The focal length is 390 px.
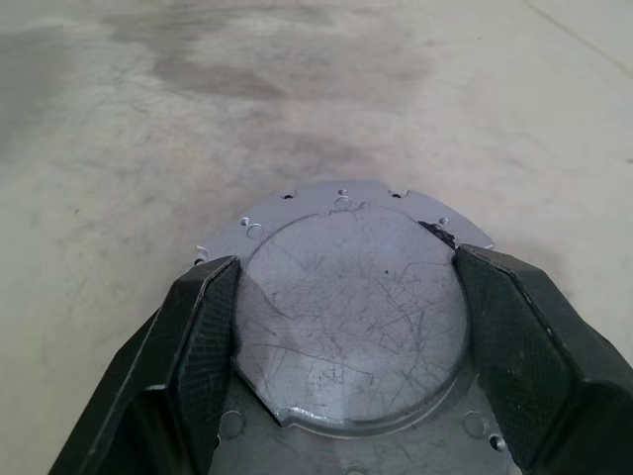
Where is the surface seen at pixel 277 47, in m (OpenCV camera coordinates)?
(-0.020, -0.114, 0.233)

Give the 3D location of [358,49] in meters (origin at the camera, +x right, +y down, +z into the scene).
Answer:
(0.028, -0.110, 0.228)

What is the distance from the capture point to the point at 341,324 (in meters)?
0.090

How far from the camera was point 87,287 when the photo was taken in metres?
0.136

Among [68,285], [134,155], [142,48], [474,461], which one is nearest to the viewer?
[474,461]

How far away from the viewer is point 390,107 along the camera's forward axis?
19.6cm

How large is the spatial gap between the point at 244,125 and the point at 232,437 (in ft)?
0.490

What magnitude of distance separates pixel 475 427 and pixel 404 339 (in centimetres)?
2.2

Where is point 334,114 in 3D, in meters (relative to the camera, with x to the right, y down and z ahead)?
(0.012, -0.061, 0.194)

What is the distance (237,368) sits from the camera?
8.4 cm

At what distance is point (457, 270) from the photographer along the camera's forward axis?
0.099 m

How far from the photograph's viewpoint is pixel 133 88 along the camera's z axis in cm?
21.4

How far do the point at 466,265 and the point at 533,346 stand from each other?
1.28 inches

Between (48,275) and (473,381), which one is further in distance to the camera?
(48,275)

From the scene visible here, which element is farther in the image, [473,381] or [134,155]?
[134,155]

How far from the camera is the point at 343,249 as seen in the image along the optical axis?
0.103 m

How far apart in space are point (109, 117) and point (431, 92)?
168 millimetres

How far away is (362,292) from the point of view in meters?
0.095

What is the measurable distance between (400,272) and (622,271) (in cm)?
9.6

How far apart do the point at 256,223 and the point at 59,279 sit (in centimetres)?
8.0

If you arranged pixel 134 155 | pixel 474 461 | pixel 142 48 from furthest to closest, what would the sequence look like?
pixel 142 48 > pixel 134 155 > pixel 474 461

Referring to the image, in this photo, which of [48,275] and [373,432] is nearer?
[373,432]

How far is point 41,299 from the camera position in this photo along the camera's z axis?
13.3 centimetres
